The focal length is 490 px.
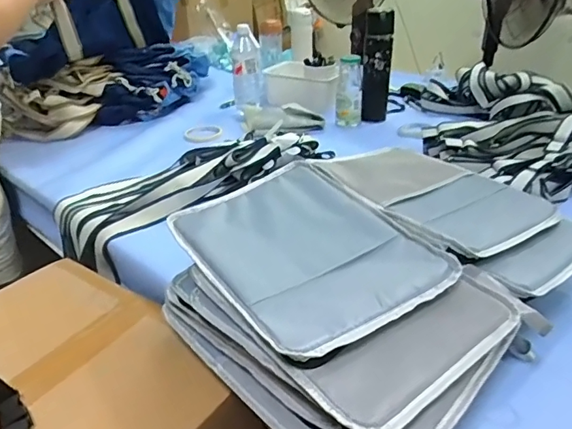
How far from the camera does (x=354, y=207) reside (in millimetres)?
609

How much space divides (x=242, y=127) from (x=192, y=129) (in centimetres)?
12.5

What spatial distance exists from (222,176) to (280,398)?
0.52m

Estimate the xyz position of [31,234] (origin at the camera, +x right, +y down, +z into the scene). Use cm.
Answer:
(-57.9, 4.5, 109.3)

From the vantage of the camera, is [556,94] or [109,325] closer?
[109,325]

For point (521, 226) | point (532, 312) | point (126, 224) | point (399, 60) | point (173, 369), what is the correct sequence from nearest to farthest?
point (532, 312)
point (173, 369)
point (521, 226)
point (126, 224)
point (399, 60)

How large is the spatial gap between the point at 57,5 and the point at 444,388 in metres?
1.07

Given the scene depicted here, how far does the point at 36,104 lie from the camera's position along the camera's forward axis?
117.7cm

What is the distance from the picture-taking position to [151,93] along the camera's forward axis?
1.27 metres

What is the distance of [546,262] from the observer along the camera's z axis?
2.101ft

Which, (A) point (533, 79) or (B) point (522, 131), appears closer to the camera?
(B) point (522, 131)

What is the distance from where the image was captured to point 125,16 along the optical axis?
1305 mm

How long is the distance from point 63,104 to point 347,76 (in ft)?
2.34

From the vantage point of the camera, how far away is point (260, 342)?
17.91 inches

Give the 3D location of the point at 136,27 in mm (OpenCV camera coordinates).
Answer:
(-419, -524, 1354)

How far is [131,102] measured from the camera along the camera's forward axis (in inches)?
49.09

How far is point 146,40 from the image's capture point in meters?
1.40

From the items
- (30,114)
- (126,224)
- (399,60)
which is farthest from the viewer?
(399,60)

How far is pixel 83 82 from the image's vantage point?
123.4 centimetres

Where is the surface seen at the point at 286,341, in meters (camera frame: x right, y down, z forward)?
(0.000, 0.112, 0.429)

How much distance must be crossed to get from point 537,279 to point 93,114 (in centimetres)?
104.6

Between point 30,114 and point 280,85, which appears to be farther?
point 280,85

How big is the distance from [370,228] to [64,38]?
0.94m
